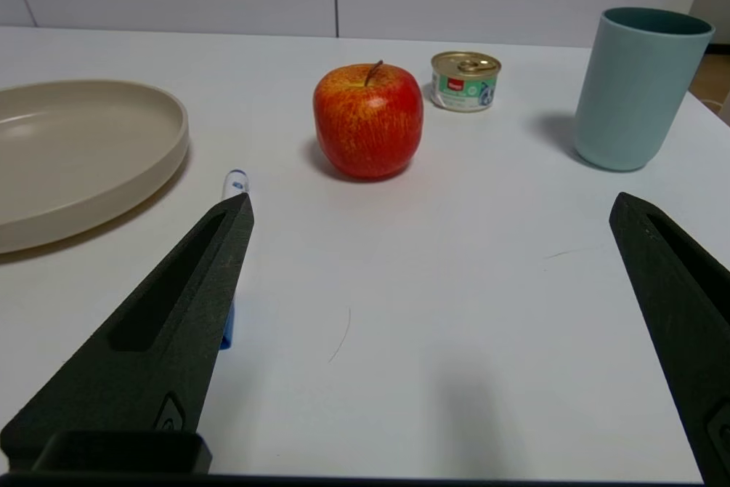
What's the physical length of the cup? Report lengths in inches. Leave out the unit.
4.6
Tell me the width of the cup in the real world. Report lengths in inches. Leave out the unit.
2.6
What's nearer the camera in this picture, the cup or the plate?
cup
